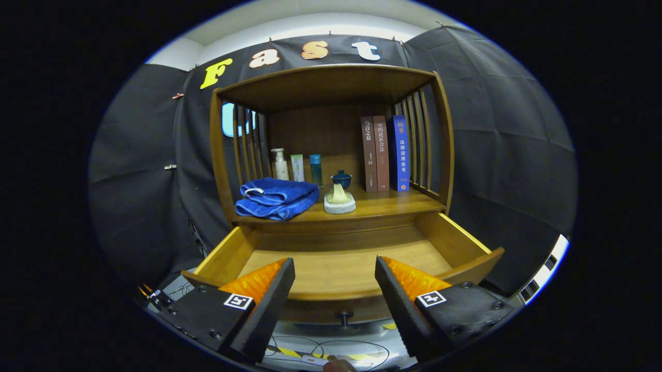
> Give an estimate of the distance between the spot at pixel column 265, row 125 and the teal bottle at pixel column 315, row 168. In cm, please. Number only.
30
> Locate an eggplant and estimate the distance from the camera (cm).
Not in frame
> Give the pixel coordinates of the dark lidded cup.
column 341, row 179
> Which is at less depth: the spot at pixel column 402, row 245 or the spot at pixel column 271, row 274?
spot at pixel column 271, row 274
